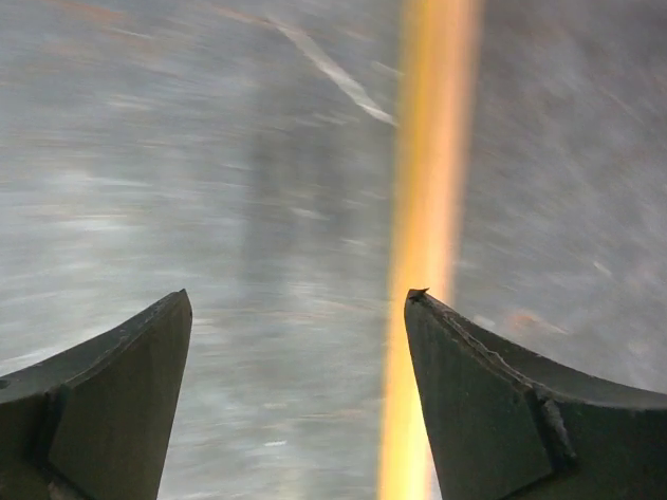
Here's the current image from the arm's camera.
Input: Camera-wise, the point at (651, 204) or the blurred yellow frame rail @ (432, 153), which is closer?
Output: blurred yellow frame rail @ (432, 153)
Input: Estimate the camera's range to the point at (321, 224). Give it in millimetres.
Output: 222
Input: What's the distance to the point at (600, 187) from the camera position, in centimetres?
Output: 24.9
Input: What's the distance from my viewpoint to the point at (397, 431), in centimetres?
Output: 26.2
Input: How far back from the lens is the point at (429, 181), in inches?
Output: 8.9
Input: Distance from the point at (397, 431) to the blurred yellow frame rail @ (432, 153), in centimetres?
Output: 15.5
